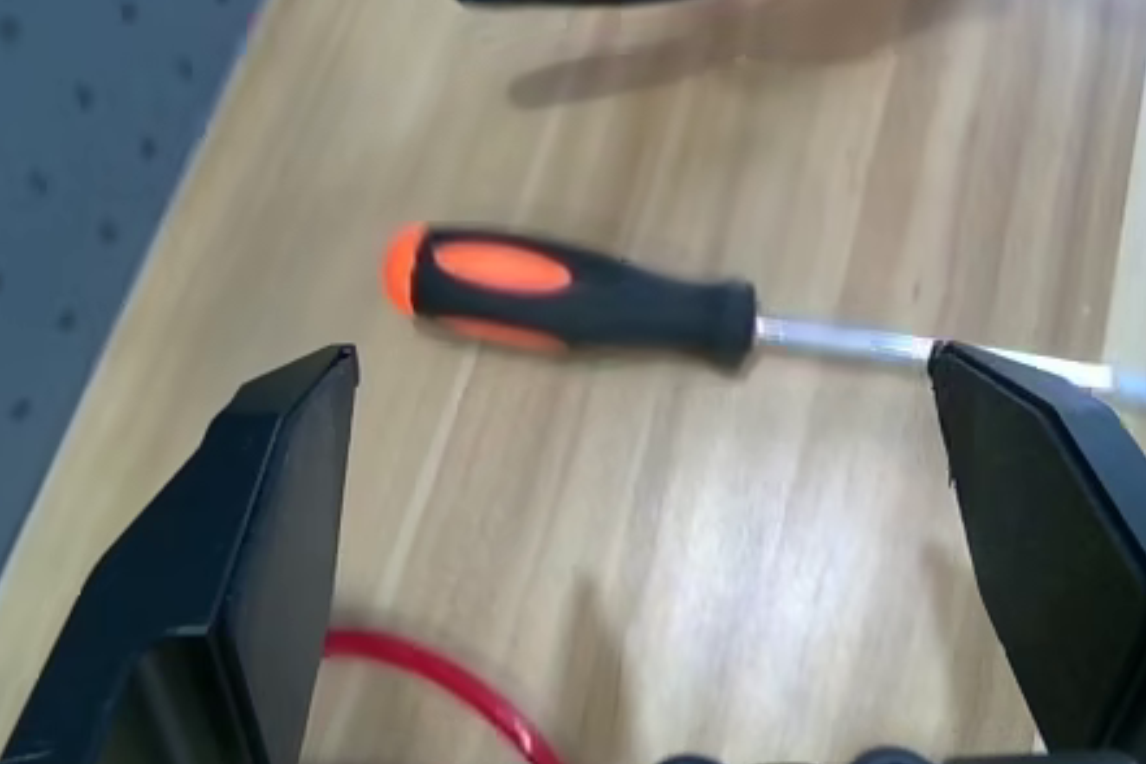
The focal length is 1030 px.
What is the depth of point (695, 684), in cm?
21.0
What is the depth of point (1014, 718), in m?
0.195
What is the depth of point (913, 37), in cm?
25.8
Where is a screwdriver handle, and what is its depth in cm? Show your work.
Location: (497, 287)
Opposite edges: (561, 350), (580, 247)
Size in pixels = √((580 − 561)² + (350 − 247)²) = 105 px
Actual size ≈ 2.4 cm
Distance = focal length × actual size / size in pixels = 1030 × 2.4 / 105 = 23.5 cm
